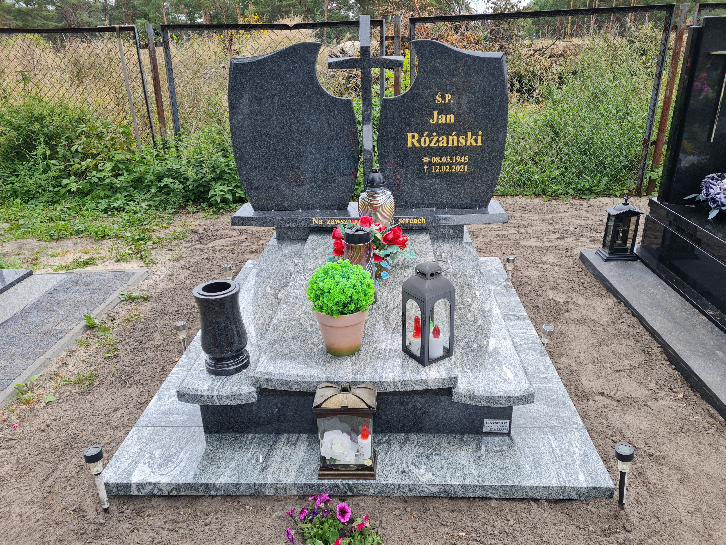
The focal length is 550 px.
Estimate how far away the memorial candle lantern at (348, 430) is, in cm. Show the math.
Opposite edges: (344, 382), (344, 478)
True size ≈ 33.6 cm
Apparent size = 478 − 382 = 96 px
Distance from the camera = focal length × true size ÷ apparent size = 550 × 33.6 ÷ 96 = 192.5 cm
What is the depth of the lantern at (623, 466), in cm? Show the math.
Opposite edges: (622, 442), (622, 506)
True size ≈ 21.3 cm
Apparent size = 506 − 442 = 64 px
Distance from the camera = focal length × true size ÷ apparent size = 550 × 21.3 ÷ 64 = 183.0 cm
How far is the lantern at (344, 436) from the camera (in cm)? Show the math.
Opposite edges: (346, 382), (346, 478)
True size ≈ 33.8 cm
Apparent size = 478 − 382 = 96 px
Distance from the camera = focal length × true size ÷ apparent size = 550 × 33.8 ÷ 96 = 193.6 cm
